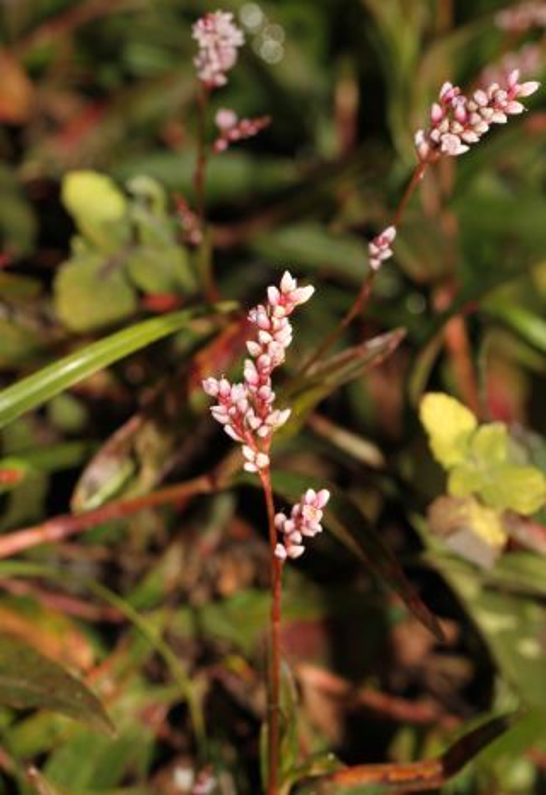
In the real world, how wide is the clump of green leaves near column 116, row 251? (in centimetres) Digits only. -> 2.7
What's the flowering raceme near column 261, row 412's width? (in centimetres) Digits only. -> 1.0
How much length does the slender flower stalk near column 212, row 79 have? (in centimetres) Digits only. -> 4.6
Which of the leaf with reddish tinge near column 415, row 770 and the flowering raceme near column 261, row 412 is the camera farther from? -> leaf with reddish tinge
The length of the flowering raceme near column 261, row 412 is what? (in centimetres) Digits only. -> 3.7
